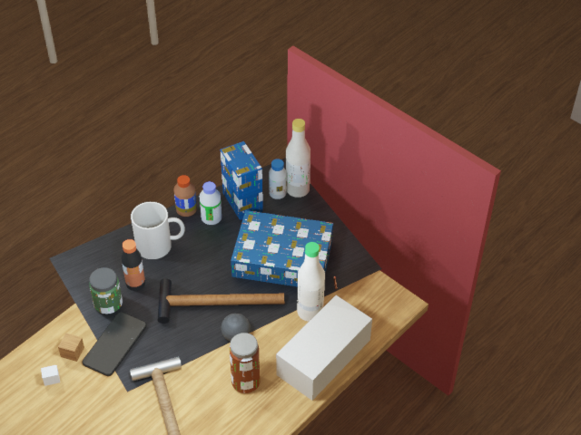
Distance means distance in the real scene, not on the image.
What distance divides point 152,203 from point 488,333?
1.165m

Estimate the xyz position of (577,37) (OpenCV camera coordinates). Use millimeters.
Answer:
(1087, -681, 4085)

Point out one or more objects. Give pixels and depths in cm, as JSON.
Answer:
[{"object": "jar", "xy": [105, 290], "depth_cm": 242.2}, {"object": "hammer", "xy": [208, 300], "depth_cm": 248.8}]

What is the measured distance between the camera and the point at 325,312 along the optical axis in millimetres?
2392

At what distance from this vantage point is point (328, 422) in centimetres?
298.7

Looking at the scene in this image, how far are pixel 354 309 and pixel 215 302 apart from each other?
0.328 meters

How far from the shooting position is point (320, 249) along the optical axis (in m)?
2.535

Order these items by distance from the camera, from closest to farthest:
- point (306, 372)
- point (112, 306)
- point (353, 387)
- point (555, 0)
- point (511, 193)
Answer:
1. point (306, 372)
2. point (112, 306)
3. point (353, 387)
4. point (511, 193)
5. point (555, 0)

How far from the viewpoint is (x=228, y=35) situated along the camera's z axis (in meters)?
4.083

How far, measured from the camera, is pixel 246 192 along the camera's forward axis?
2615 millimetres

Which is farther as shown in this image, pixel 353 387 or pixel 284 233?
pixel 353 387

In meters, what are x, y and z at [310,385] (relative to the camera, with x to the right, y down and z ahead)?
(0.043, 0.358, 2.299)

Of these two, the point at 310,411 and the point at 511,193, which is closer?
the point at 310,411

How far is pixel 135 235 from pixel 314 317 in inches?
19.17

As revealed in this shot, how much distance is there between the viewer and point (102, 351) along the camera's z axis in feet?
7.911

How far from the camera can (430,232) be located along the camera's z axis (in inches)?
104.56

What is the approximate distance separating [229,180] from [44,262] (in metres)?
0.969

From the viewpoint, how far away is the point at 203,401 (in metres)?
2.336
